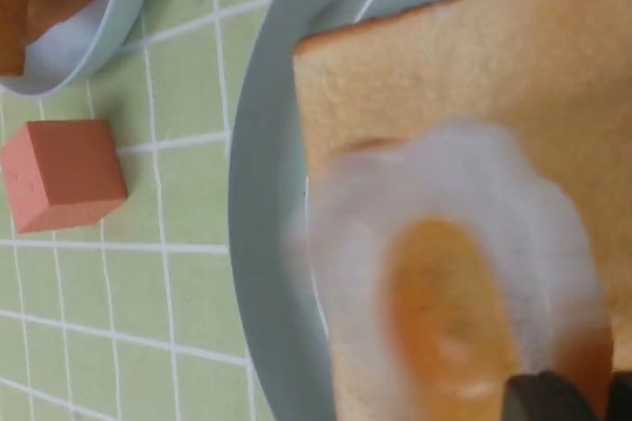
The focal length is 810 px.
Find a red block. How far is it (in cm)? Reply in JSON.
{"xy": [65, 186], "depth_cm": 31.9}
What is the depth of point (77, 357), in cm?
38.5
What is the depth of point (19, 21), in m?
0.303
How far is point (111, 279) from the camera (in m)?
0.351
